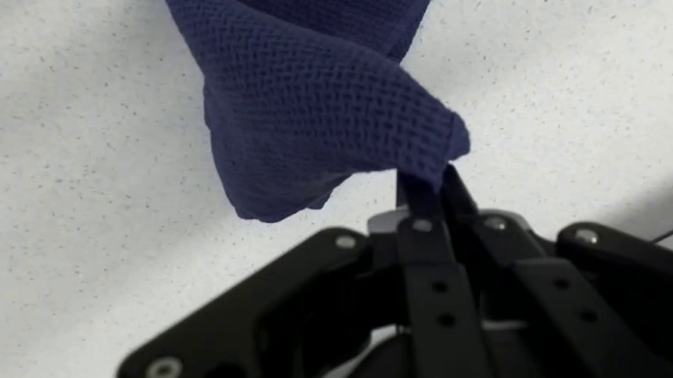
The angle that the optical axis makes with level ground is 48 deg.
